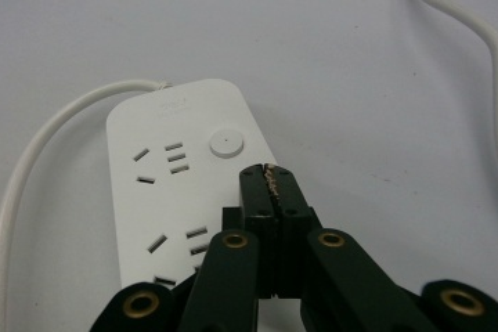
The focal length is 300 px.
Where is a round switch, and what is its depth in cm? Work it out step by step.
Pixel: (227, 144)
Endpoints: (209, 143), (242, 143)
Apparent size = 242 − 209 = 33 px
True size ≈ 1.4 cm
Depth = focal length × true size ÷ apparent size = 300 × 1.4 ÷ 33 = 12.7 cm
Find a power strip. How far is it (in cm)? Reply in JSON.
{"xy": [180, 180], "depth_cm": 12.2}
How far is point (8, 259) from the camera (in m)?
0.134
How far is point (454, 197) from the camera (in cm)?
14.7
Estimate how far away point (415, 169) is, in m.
0.157
